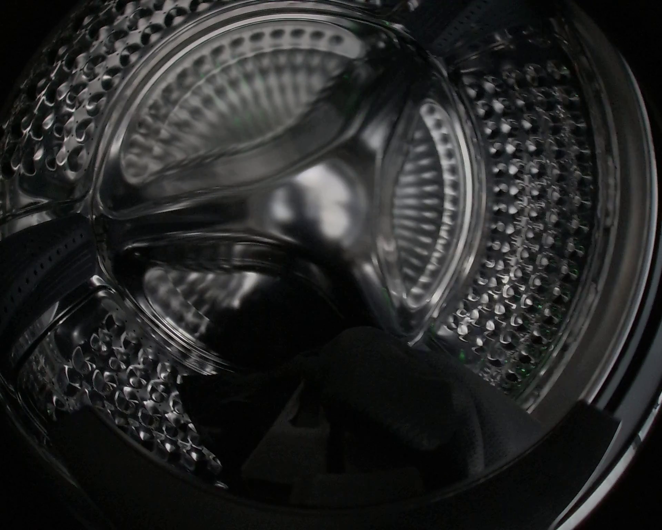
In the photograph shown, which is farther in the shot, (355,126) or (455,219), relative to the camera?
(455,219)

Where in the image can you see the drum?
[524,207]

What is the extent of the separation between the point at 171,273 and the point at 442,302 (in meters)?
0.380

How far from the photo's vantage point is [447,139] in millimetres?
204

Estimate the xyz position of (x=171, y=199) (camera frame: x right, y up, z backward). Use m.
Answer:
(-0.144, 0.059, -0.123)

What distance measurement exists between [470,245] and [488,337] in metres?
0.145

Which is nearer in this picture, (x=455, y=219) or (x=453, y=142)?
(x=453, y=142)

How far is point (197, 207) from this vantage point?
0.126 m

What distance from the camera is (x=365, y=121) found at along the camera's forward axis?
131 mm

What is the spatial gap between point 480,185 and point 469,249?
0.104 meters

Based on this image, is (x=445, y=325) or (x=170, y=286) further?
(x=445, y=325)

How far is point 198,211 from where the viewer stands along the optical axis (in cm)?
12.6

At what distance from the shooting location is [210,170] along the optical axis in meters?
0.120

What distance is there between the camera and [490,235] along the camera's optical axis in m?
0.212

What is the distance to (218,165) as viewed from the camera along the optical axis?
0.119 m

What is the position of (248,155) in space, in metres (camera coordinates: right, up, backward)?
(-0.064, 0.085, -0.119)

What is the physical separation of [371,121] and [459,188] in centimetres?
20.6

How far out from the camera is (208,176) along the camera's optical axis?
4.76 inches
